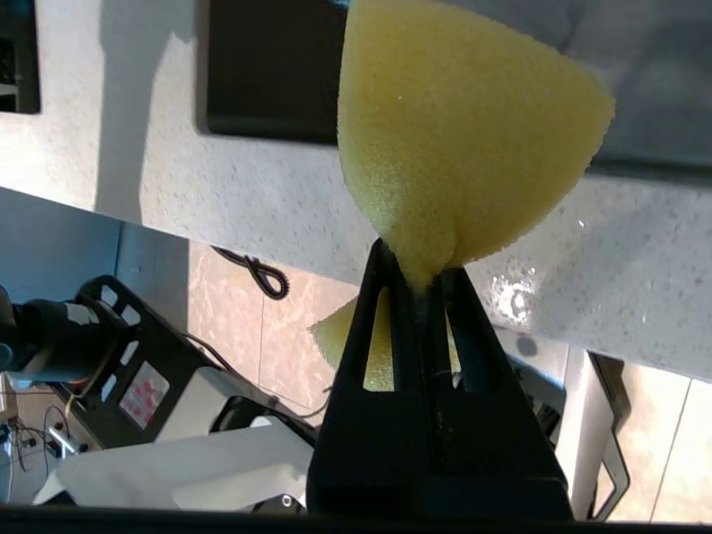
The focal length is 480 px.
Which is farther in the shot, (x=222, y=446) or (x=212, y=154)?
(x=212, y=154)

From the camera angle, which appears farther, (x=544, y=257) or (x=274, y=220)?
(x=274, y=220)

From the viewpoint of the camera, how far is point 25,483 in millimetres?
2900

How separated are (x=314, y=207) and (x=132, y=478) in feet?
0.712

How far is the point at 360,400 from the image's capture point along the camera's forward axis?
80mm

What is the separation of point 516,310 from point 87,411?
1.650 feet

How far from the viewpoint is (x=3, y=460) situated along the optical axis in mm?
3030

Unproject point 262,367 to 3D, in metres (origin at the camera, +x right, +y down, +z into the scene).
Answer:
(-0.333, 0.357, 1.707)

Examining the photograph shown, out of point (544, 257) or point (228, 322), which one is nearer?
point (544, 257)

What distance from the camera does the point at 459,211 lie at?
0.099 meters

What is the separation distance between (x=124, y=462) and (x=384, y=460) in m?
0.263

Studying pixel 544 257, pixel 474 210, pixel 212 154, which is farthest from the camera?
pixel 212 154

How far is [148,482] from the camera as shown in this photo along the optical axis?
274 millimetres

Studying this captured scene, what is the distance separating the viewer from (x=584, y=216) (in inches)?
10.53

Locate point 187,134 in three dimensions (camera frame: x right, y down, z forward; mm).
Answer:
(-156, -123, 446)

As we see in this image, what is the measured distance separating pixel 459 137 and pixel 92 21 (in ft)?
1.824

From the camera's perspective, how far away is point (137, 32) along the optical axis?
466mm

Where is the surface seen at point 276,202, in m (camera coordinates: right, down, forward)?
(-0.066, -0.054, 0.396)

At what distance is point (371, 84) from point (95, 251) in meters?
2.042

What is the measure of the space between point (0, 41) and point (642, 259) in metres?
0.770

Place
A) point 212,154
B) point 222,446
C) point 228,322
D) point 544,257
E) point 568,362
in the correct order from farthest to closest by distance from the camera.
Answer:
point 228,322 → point 568,362 → point 212,154 → point 222,446 → point 544,257

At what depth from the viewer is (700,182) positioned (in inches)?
9.50

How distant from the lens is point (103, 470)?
10.26 inches
